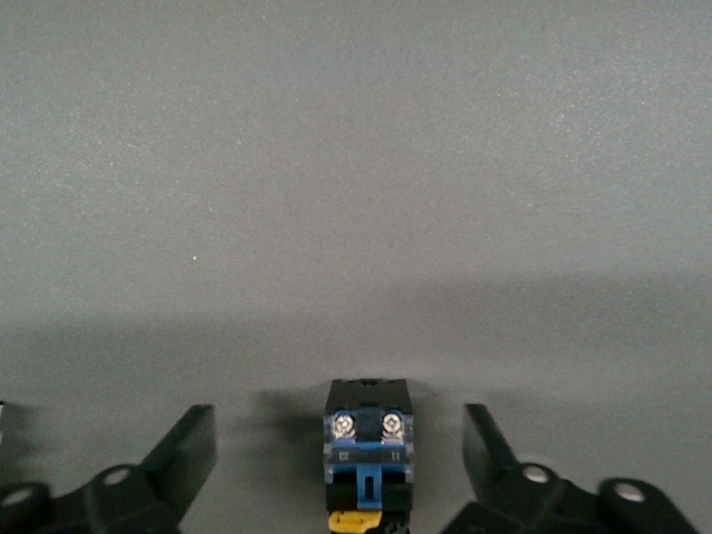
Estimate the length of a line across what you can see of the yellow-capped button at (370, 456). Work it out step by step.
True size ~ 3.1 cm
Opposite edges: (323, 456), (414, 456)
Apparent size = 414 - 323 = 91 px
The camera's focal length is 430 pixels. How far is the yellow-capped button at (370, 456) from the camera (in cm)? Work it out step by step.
Depth = focal length * true size / apparent size = 430 * 3.1 / 91 = 14.6 cm
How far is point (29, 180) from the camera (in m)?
0.168
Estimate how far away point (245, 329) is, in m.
0.173
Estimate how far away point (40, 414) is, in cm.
17.6
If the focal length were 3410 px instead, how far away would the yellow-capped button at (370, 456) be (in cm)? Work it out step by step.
Depth = focal length * true size / apparent size = 3410 * 3.1 / 91 = 116.2 cm
